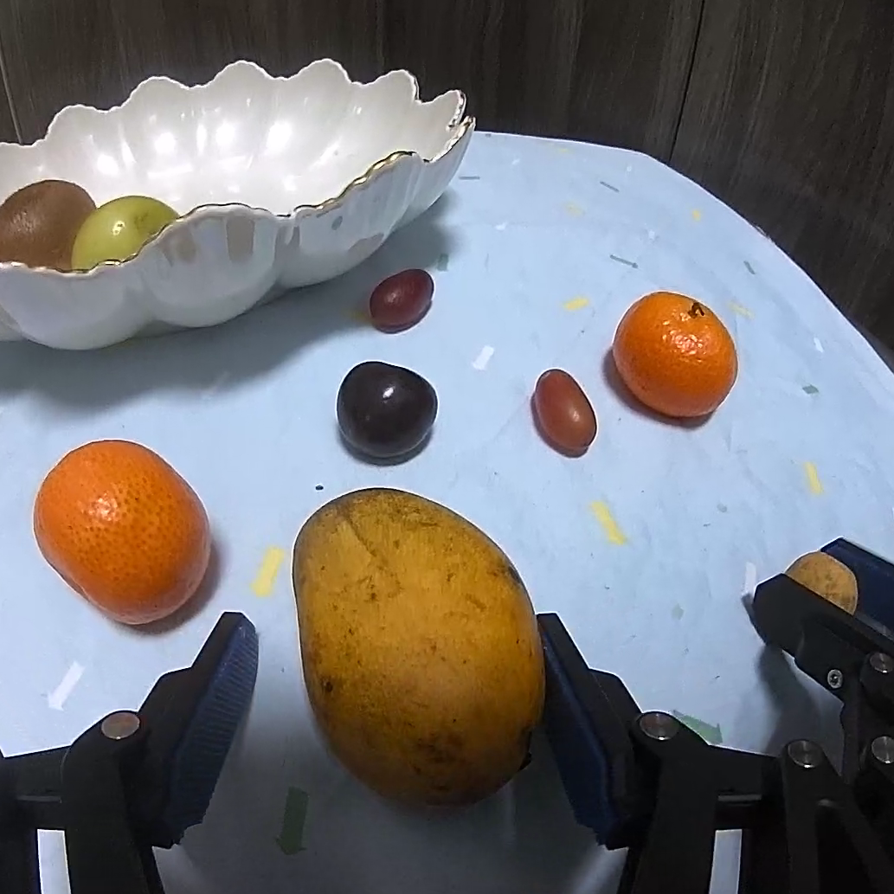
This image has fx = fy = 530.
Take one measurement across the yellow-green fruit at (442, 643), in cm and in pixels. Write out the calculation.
Real span ~ 4.5 cm
Endpoints: (302, 658), (537, 633)
Span in the image = sqrt((537 - 302)**2 + (658 - 633)**2) = 236 px
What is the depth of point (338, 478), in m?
0.15
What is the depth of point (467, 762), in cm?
8.0
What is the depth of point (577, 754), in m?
0.08
